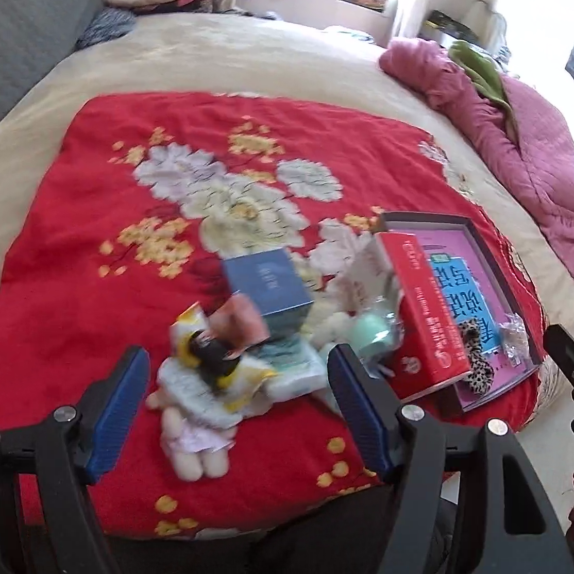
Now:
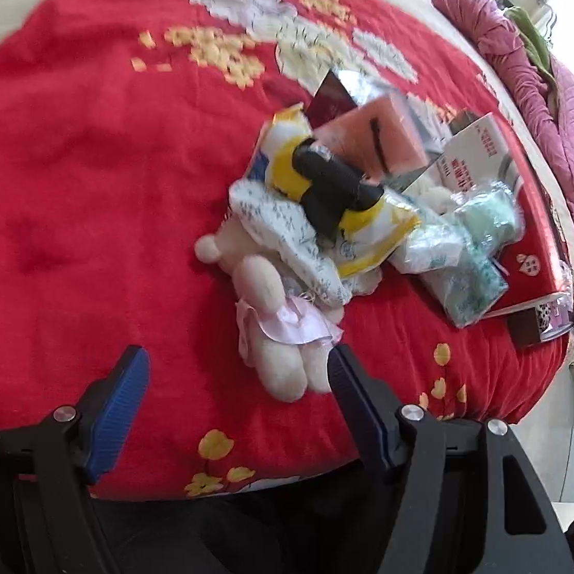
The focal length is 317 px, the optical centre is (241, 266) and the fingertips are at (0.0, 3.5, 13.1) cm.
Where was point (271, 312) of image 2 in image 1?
[176, 437]
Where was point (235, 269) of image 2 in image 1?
[162, 414]
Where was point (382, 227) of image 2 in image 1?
[240, 383]
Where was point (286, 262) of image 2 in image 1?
[185, 410]
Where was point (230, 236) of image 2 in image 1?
[161, 394]
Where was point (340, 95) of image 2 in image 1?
[226, 283]
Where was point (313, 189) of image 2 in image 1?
[203, 363]
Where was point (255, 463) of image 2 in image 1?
[196, 516]
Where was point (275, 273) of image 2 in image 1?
[178, 416]
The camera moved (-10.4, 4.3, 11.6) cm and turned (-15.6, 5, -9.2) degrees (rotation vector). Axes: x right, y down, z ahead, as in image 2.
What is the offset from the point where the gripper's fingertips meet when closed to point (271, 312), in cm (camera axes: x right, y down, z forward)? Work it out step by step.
Same point in image 1: (176, 437)
Lens distortion: too large to triangulate
Depth ~ 13.2 cm
Right of the camera = (x - centre x) * depth / focal length = (271 - 241) * 13.2 / 317 = 1.2 cm
Down from the camera = (y - centre y) * depth / focal length = (312 - 266) * 13.2 / 317 = 1.9 cm
Offset = (right, down, depth) - fingertips = (1.2, 1.9, 13.2) - (0.0, 3.5, 13.1) = (1.2, -1.6, 0.1) cm
Between the fingers? maybe
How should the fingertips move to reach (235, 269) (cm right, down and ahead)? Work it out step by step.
Same point in image 1: (162, 414)
Lens distortion: too large to triangulate
Depth ~ 14.8 cm
Right of the camera = (x - centre x) * depth / focal length = (235 - 241) * 14.8 / 317 = -0.3 cm
Down from the camera = (y - centre y) * depth / focal length = (269 - 266) * 14.8 / 317 = 0.1 cm
Offset = (right, down, depth) - fingertips = (-0.3, 0.1, 14.8) - (0.0, 3.5, 13.1) = (-0.3, -3.4, 1.7) cm
Between the fingers? no
